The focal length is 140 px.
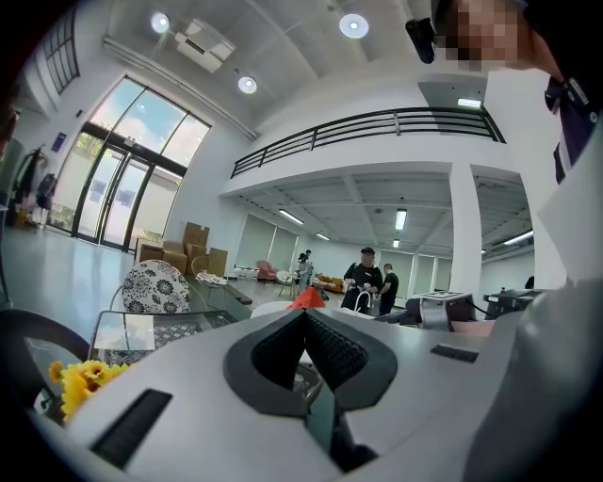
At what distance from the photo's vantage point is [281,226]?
5.620 m

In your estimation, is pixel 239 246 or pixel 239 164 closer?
pixel 239 164

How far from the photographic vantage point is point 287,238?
5.963 m

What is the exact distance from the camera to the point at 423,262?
15.772 ft

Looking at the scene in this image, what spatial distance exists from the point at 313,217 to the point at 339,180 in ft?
7.365

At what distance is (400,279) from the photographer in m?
4.976

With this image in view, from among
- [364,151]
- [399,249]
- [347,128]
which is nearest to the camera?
[364,151]

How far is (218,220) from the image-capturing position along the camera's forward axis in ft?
12.205

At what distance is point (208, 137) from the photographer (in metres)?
3.101

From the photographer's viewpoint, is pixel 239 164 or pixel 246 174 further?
pixel 239 164

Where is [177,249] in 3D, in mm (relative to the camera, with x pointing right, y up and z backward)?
(-2750, -205, -2526)

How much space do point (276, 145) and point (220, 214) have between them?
7.983 feet

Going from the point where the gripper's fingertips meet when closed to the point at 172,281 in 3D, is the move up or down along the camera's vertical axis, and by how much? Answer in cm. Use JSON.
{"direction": "down", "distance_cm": 18.6}

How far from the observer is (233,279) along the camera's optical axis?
13.660ft

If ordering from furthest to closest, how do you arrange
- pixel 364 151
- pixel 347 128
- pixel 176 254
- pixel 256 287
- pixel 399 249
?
pixel 399 249
pixel 256 287
pixel 176 254
pixel 347 128
pixel 364 151

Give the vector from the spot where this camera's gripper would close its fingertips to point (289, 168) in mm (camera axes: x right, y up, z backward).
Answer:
(-236, 1293, -2184)

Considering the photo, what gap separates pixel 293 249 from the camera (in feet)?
20.405

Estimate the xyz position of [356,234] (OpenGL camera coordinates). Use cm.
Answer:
(207.3, 18.7, -529.3)

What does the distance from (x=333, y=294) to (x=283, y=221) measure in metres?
3.563

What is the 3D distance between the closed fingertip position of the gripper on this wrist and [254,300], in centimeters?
352.1

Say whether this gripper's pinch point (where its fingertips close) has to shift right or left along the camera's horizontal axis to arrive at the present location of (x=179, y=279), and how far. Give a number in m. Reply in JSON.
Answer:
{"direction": "left", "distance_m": 0.737}

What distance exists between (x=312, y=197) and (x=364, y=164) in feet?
6.004

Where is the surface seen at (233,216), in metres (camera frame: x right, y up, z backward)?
(-2.136, 0.728, -4.072)

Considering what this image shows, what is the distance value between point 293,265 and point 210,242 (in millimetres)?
3520

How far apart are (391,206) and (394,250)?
3.421 metres

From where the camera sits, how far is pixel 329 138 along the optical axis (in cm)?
217.6

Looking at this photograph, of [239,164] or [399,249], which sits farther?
[399,249]
